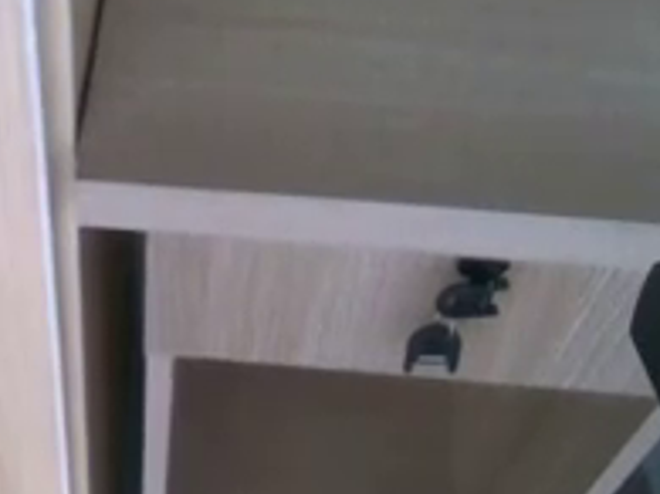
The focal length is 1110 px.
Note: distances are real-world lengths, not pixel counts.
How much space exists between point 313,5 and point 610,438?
33.0cm

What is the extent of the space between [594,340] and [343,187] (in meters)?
0.170

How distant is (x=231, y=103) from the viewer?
0.481 metres

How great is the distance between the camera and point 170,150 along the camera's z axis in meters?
0.459

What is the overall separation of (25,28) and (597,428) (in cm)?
47.0

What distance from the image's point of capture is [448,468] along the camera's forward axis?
1068mm

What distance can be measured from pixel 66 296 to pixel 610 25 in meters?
0.271

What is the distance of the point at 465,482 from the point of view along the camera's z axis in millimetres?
1008

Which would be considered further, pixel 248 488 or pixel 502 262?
pixel 248 488

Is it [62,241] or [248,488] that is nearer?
[62,241]

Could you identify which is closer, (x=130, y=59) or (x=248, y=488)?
(x=130, y=59)

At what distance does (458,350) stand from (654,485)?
0.787 meters

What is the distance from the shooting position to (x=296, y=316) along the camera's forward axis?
1.772ft

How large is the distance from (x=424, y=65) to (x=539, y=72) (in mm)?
49

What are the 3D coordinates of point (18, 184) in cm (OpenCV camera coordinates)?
(-12.7, -2.6, 45.0)

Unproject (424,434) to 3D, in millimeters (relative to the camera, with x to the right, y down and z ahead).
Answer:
(84, 179, 1086)

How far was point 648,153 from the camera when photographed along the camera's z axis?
49.5 centimetres

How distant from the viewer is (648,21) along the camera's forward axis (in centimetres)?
55.0

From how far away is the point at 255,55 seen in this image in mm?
501

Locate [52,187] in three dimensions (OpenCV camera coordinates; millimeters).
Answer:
(-114, -24, 456)

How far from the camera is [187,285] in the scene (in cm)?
52.1
